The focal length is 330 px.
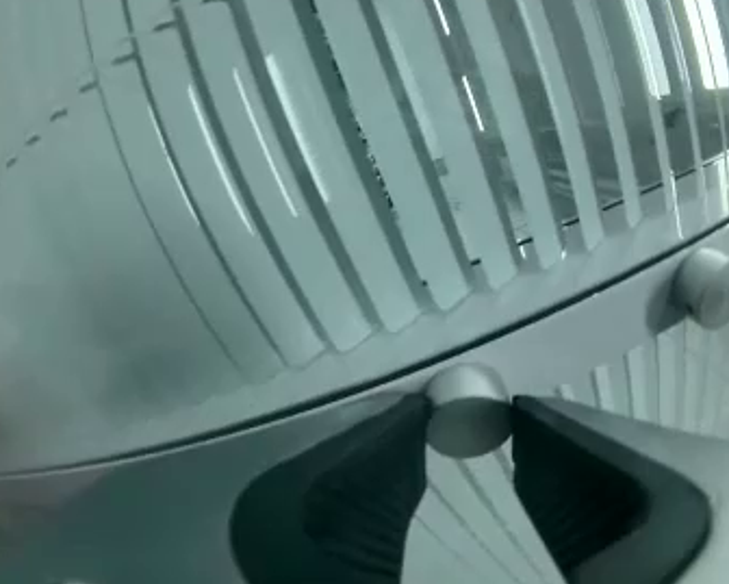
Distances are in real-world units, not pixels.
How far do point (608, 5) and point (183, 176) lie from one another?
0.18 meters

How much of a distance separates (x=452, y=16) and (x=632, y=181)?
103 millimetres

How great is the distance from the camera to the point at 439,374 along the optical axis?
0.10 m

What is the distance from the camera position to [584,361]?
100 mm

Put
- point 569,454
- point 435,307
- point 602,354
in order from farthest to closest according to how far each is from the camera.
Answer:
point 435,307 > point 602,354 > point 569,454

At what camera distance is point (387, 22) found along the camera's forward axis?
9.5 centimetres

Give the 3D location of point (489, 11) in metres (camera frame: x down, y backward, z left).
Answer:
(-0.103, -0.088, -0.039)

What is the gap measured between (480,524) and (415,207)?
0.22 m

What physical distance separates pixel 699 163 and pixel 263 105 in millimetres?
193

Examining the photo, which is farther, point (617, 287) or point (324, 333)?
point (324, 333)

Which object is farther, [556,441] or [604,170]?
[604,170]

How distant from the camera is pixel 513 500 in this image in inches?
7.38

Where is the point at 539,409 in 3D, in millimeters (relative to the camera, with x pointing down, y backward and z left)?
(39, -91, -52)

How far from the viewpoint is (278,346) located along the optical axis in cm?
15.6

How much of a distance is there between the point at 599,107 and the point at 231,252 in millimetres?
168

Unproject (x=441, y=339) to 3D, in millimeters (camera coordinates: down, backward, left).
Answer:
(18, -117, -27)

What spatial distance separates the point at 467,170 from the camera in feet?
0.37

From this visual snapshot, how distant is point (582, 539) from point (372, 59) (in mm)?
165

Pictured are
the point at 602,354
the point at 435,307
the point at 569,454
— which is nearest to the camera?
the point at 569,454

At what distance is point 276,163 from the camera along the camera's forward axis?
116 mm

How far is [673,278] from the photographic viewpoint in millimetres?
84

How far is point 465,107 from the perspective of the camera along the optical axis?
0.10m
